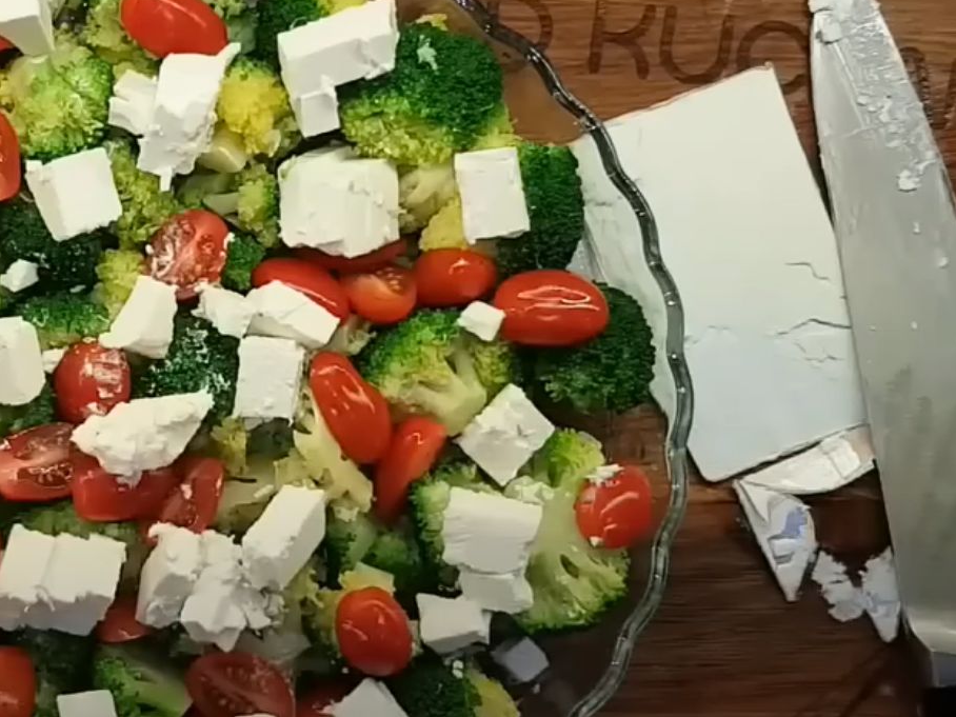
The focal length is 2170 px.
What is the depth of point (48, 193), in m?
0.597
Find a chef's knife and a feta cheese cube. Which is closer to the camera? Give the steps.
Chef's knife: pixel (921, 351), depth: about 65.4 cm
Feta cheese cube: pixel (142, 433), depth: about 57.6 cm
Compare the depths: 57.6 < 65.4
Closer: feta cheese cube
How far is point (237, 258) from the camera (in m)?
0.610
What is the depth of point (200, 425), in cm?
59.3
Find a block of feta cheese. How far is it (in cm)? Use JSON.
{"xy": [182, 113], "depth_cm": 59.4}
